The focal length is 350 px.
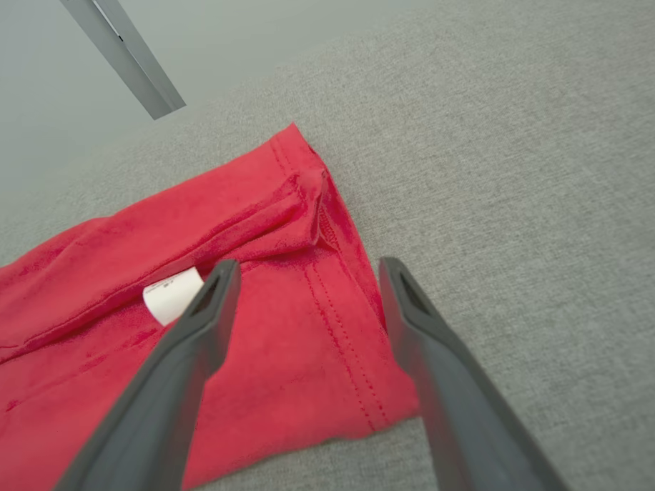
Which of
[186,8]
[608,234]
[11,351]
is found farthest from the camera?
[186,8]

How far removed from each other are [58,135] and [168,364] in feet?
2.54

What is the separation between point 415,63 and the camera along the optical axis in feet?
0.81

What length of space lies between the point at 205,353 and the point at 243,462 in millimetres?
72

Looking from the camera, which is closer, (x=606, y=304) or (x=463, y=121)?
(x=606, y=304)

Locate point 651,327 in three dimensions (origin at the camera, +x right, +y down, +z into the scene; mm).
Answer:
(103, 26, 118)

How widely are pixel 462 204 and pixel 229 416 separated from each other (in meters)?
0.13

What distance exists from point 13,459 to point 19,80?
2.205 feet

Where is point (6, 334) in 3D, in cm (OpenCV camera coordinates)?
(-17.7, 5.0, 17.7)

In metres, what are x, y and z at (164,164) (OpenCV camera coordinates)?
(-0.127, -0.063, 0.264)

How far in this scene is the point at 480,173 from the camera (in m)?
0.17

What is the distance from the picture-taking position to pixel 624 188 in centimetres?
14.8

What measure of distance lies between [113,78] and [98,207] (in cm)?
46.1

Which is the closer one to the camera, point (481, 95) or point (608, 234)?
point (608, 234)

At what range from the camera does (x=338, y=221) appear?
170mm

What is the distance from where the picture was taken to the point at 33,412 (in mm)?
155

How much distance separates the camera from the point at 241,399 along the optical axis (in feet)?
0.44

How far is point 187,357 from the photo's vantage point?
0.07 meters

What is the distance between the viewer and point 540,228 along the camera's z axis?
0.15 metres

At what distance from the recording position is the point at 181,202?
0.630 ft

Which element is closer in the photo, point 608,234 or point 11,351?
point 608,234

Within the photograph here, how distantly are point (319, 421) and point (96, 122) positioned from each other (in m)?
0.72

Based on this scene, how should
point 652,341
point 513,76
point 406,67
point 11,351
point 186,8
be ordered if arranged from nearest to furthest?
point 652,341 → point 11,351 → point 513,76 → point 406,67 → point 186,8
